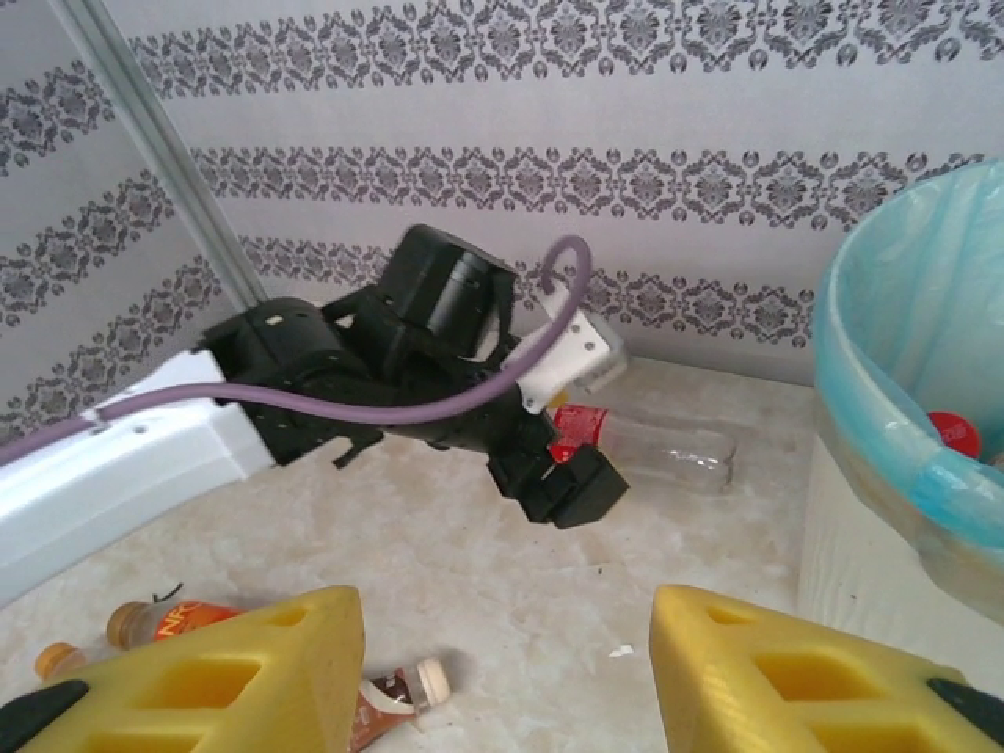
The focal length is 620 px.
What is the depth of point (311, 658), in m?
0.071
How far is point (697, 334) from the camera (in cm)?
66.2
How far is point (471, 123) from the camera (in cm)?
60.6
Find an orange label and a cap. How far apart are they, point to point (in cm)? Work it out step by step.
Orange label: pixel (190, 615), depth ≈ 50.3 cm
Cap: pixel (430, 670), depth ≈ 46.1 cm
Gap in the image plane ≈ 20.4 cm
Depth gap = 50.3 - 46.1 = 4.2 cm
Distance = √(gap in the image plane² + depth gap²) = √(20.4² + 4.2²) = 20.8 cm
